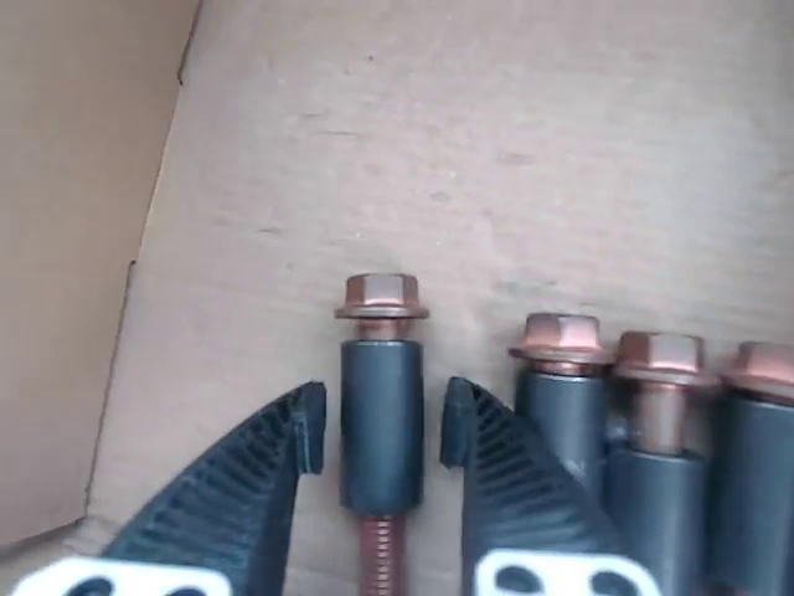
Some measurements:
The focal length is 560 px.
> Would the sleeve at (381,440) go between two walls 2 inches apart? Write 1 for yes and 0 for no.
1
